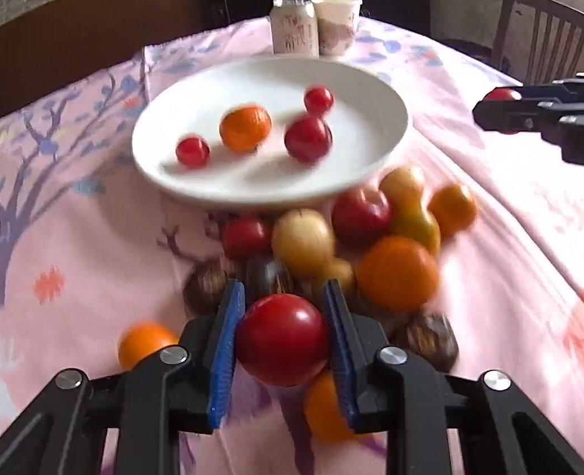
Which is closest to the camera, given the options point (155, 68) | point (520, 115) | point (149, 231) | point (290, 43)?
point (520, 115)

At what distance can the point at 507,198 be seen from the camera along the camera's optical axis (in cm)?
25.2

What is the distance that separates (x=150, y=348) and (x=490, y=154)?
0.320 m

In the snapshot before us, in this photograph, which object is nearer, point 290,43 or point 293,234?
point 293,234

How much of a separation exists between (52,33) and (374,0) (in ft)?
3.930

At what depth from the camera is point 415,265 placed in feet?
0.578

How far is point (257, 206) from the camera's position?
0.220 metres

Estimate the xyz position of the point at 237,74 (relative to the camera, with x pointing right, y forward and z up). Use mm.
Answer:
(-65, 375, 192)

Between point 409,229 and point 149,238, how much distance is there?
18.5cm

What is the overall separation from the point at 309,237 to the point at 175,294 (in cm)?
9.5

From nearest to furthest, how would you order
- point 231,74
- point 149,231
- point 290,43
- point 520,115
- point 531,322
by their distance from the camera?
point 520,115
point 531,322
point 149,231
point 231,74
point 290,43

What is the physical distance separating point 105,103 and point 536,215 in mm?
524

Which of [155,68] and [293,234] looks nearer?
[293,234]

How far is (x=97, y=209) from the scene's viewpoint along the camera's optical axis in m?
0.269

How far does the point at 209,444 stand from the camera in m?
0.157

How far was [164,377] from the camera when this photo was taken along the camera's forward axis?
0.228 ft

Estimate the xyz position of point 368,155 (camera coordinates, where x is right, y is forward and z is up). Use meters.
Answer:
(0.065, 0.283, 0.068)

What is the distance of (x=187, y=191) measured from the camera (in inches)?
8.90

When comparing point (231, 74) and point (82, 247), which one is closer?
point (82, 247)

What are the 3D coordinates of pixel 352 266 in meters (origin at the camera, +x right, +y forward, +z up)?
(0.039, 0.223, -0.019)

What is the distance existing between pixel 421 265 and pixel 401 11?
1.476m

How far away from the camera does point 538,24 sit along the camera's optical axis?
58.6 cm

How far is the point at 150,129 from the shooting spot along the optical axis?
300 millimetres
